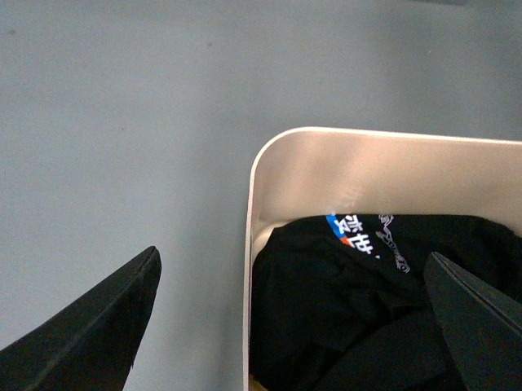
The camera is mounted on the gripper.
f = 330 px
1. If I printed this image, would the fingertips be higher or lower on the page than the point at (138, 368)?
Higher.
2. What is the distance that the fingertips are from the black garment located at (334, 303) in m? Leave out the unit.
0.316
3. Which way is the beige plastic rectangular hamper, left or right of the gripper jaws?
right
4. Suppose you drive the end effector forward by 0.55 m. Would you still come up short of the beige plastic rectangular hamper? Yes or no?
No.
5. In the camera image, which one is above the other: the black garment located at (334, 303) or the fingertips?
The fingertips.
